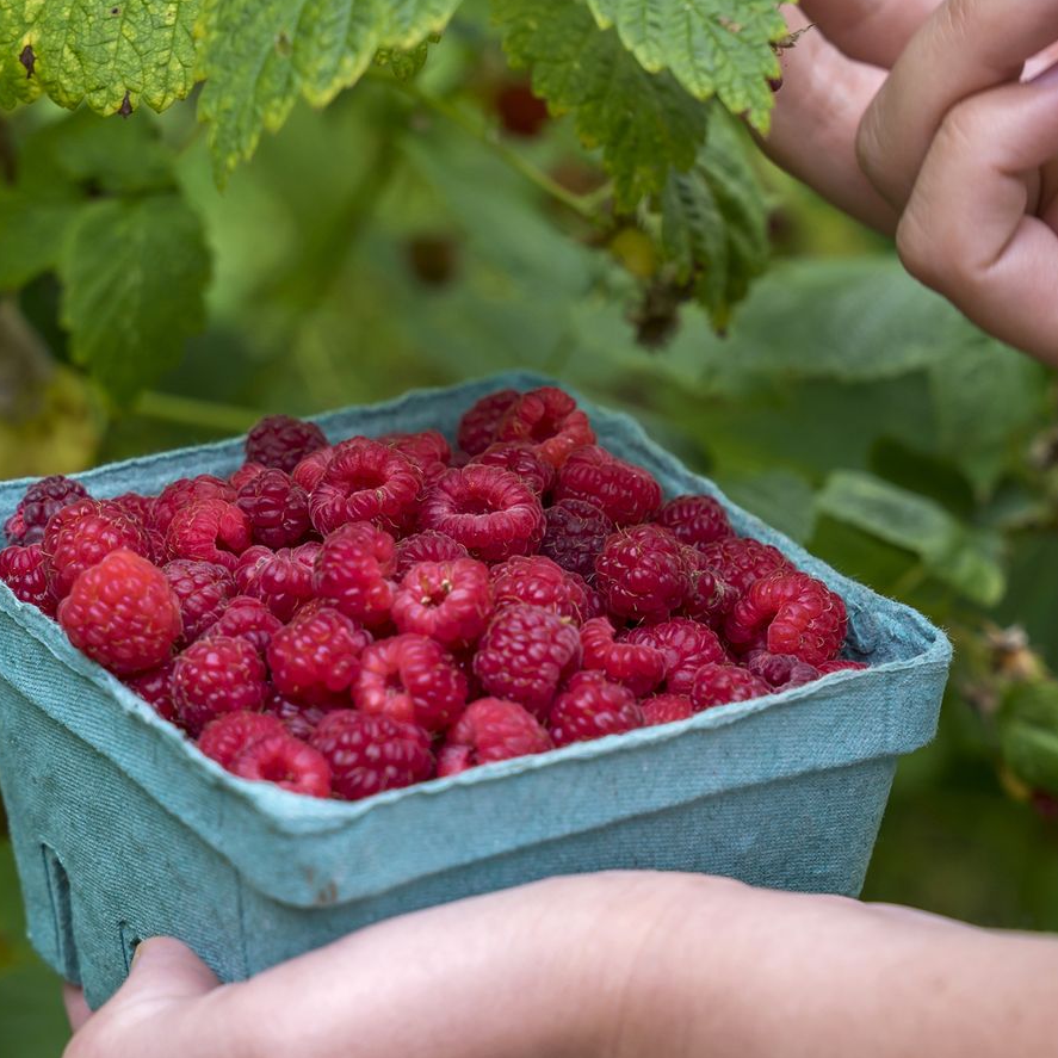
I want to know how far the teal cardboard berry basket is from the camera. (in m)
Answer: 0.404 metres
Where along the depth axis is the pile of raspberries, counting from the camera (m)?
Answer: 0.439 metres
